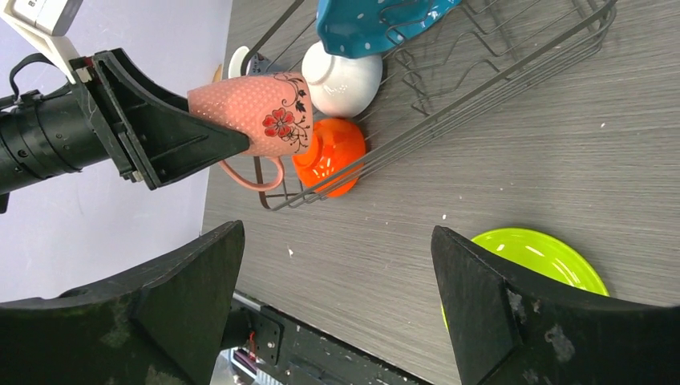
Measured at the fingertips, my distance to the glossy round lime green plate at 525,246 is 254 mm.
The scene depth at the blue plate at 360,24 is 376 mm.
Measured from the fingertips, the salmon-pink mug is 188 mm away.
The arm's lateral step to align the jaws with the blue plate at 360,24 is 22 mm to the right.
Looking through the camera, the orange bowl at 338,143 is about 442 mm away.
